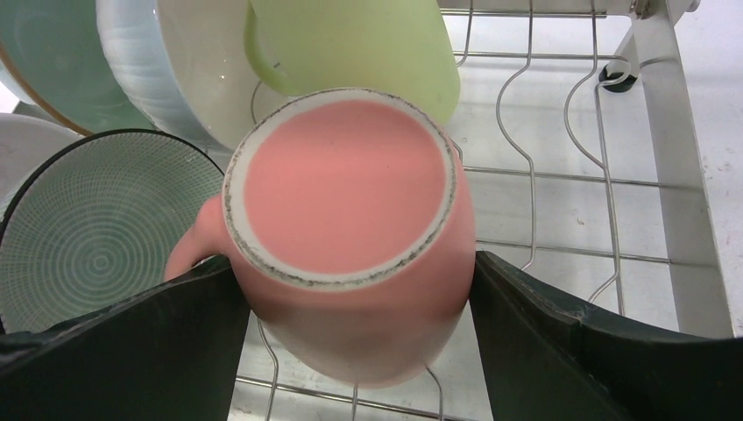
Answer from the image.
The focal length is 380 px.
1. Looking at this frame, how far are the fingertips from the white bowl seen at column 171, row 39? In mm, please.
119 mm
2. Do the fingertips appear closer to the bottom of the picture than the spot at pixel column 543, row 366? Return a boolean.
false
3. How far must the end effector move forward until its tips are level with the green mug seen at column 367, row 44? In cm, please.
7.0 cm
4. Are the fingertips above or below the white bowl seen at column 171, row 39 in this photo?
below
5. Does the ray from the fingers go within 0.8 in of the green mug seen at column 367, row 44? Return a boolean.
false
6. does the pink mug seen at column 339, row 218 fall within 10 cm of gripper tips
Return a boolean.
true
